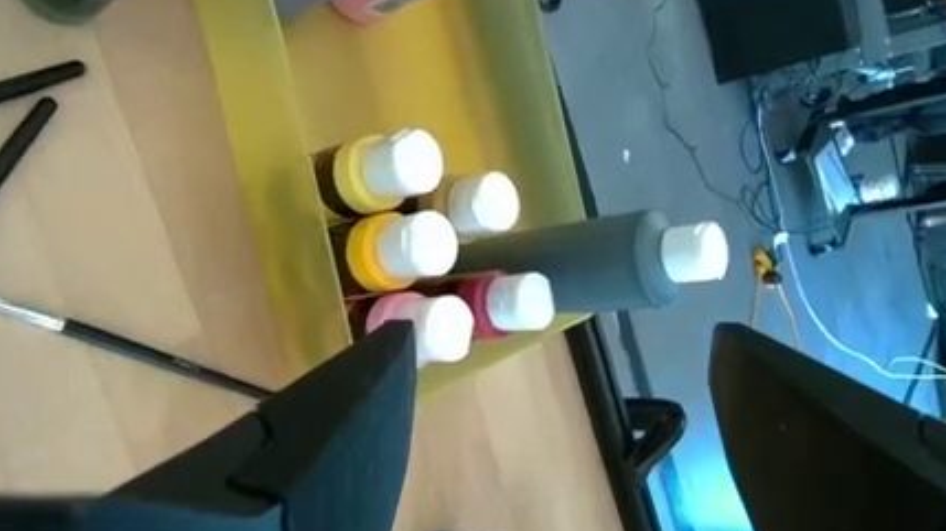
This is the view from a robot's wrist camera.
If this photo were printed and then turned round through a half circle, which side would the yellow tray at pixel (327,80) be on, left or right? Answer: Right.
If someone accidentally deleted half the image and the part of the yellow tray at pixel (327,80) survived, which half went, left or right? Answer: Right.
